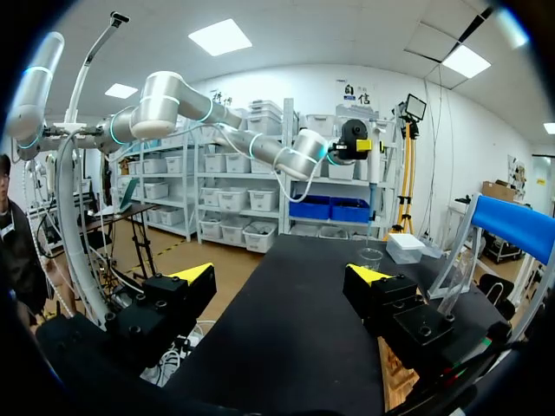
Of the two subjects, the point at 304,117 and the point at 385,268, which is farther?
the point at 304,117

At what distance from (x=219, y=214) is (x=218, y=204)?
45.3 centimetres

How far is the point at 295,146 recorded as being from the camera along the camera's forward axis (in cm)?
59.9

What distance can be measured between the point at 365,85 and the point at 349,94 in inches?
11.46

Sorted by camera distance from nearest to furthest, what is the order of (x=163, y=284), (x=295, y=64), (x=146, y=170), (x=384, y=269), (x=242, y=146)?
(x=163, y=284) → (x=384, y=269) → (x=242, y=146) → (x=295, y=64) → (x=146, y=170)

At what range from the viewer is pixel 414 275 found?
1.335ft

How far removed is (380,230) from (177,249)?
2662 millimetres

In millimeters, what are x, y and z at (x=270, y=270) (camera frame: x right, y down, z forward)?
(-29, 191, 486)

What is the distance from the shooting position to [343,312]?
1.036ft

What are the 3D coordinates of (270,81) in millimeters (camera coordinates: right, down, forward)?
(-162, -1776, 2248)

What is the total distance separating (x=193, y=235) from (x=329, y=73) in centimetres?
310.7

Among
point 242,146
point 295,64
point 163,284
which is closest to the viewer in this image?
point 163,284

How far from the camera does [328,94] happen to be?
210.0 cm

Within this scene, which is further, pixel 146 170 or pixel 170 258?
pixel 146 170

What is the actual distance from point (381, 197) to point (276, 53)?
7.804ft

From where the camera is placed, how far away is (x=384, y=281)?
0.243 feet

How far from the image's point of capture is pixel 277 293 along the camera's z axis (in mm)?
389

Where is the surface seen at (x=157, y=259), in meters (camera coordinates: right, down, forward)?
(-1.473, 0.679, 1.738)

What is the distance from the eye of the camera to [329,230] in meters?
2.15

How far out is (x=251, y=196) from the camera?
6.723ft

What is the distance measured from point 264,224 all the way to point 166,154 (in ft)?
7.44

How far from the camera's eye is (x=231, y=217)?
2.42 meters

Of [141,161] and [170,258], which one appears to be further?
[141,161]
